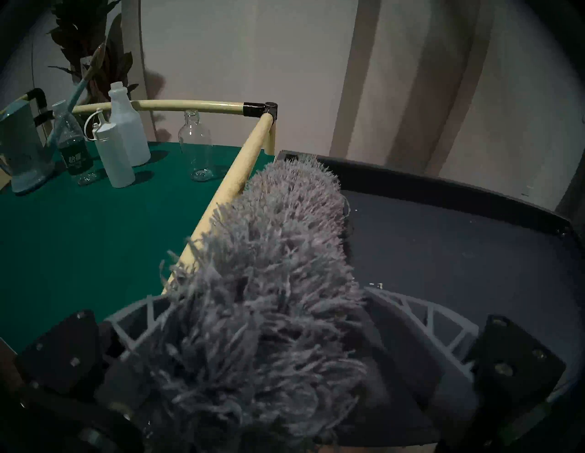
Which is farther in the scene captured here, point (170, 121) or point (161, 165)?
point (170, 121)

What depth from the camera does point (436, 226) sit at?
35.0 cm

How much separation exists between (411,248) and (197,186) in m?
0.406

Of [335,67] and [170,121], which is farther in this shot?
[170,121]

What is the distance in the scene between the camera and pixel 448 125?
1354mm

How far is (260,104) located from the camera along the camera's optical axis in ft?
1.640

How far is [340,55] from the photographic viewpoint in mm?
1059

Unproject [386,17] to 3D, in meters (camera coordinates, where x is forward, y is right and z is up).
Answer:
(1.038, 0.562, 1.199)

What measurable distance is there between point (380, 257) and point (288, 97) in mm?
1229

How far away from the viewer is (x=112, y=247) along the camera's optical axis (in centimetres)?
31.3

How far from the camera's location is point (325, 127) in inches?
52.33

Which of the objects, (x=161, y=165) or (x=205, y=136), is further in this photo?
(x=161, y=165)

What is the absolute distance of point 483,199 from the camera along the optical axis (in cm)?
35.6

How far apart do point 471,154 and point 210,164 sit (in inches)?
65.91

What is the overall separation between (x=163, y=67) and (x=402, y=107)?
5.241 feet

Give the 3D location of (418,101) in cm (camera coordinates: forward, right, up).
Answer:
(133.5, 85.5, 82.1)

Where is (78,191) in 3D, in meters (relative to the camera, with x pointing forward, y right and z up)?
(0.408, -0.456, 0.075)

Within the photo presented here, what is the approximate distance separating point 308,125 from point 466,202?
113.8 centimetres

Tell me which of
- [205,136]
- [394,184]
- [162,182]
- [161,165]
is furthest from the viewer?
[161,165]

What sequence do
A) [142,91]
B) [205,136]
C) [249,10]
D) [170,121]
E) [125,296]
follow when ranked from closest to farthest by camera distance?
1. [125,296]
2. [205,136]
3. [249,10]
4. [142,91]
5. [170,121]

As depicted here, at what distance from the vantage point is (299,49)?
1.058 m

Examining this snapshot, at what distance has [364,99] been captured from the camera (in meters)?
1.366

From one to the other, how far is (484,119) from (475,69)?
1.036 feet
